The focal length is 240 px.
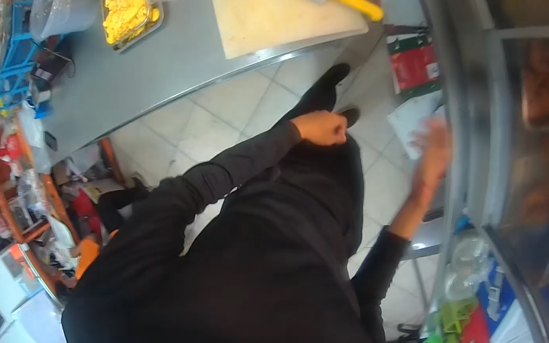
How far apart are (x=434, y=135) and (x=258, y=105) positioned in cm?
123.2

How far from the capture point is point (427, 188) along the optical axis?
352 mm

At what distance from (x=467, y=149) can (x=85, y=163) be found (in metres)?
2.346

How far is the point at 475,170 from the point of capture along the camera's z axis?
17.55 inches

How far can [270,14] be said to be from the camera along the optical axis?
1.581 ft

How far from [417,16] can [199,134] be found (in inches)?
57.74

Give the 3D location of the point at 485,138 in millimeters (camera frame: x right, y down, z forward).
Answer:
(477, -64, 388)

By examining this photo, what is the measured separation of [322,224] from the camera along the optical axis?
1.205 feet

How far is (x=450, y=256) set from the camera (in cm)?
59.0

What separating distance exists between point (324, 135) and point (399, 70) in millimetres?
793

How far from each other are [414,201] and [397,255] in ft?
0.359

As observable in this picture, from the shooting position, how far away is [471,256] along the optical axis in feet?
1.712

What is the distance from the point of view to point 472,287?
0.538 meters

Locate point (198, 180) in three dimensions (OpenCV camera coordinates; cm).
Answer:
(-12.1, 1.6, 37.7)

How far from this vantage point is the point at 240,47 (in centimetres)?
52.7

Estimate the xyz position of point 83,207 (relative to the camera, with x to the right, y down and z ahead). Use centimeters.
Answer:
(-154.6, 32.3, 150.0)

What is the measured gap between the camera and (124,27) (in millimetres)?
525
